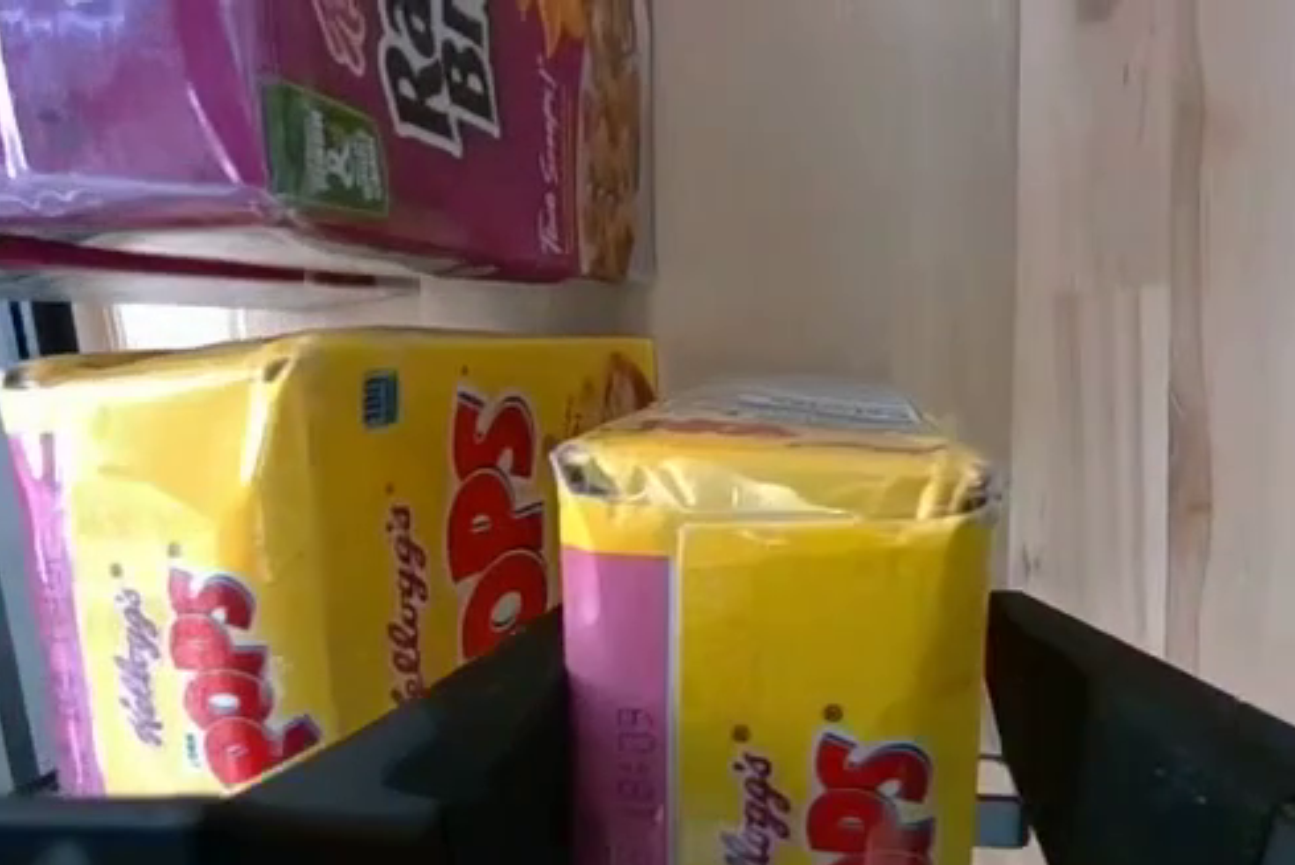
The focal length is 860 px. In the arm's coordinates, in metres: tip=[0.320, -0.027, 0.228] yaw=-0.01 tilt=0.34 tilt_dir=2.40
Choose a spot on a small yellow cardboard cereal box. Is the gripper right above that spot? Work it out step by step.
Small yellow cardboard cereal box: pixel (780, 691)
Where the gripper would land: (811, 632)
Error right in the picture ≈ 0.003 m
Error up in the picture ≈ 0.005 m, ignoring height (the point only appears below the landing spot because of the viewpoint)
Picture right, in the arm's axes = (cos(yaw), sin(yaw)) = (cos(-0.01), sin(-0.01)) = (1.000, -0.010)
Picture up, in the arm's axes = (-sin(yaw), cos(yaw)) = (0.010, 1.000)
Move = error right × picture right + error up × picture up = 0.003 × (1.000, -0.010) + 0.005 × (0.010, 1.000) = (0.003, 0.005) m
New position = tip + move = (0.320, -0.027) + (0.003, 0.005) = (0.323, -0.022) m
Length of the move = √(0.003² + 0.005²) = 0.006 m
Lined up (within 0.02 m)? 0.006 < 0.02, so yes
